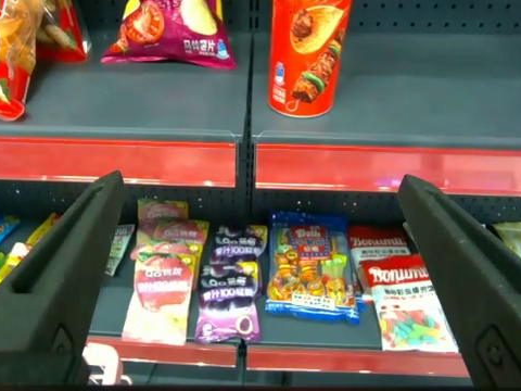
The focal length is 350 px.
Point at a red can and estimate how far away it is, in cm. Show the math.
Location: (308, 54)
Endpoints: (271, 55), (340, 59)
Size in the image = √((340 - 271)² + (59 - 55)²) = 69 px
Actual size ≈ 6.2 cm
Depth = focal length × actual size / size in the image = 350 × 6.2 / 69 = 31.4 cm
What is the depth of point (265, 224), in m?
0.784
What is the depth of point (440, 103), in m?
0.354
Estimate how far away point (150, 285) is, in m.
0.632
